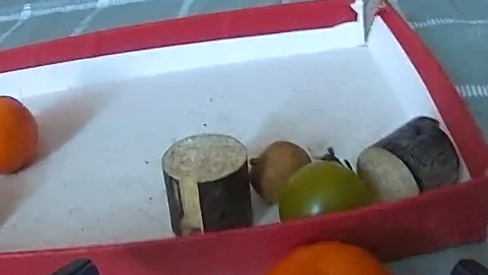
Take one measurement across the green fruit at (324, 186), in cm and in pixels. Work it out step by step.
Actual span ≈ 3.0 cm
Endpoints: (280, 194), (361, 180)
Apparent span = sqrt((361 - 280)^2 + (194 - 180)^2) = 82 px
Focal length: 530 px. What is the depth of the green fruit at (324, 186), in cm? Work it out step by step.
Distance = focal length * actual span / apparent span = 530 * 3.0 / 82 = 19.4 cm
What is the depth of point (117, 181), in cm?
24.9
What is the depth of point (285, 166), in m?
0.21
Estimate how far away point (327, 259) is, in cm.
15.8
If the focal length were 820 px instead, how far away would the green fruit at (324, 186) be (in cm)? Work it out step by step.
Distance = focal length * actual span / apparent span = 820 * 3.0 / 82 = 30.0 cm
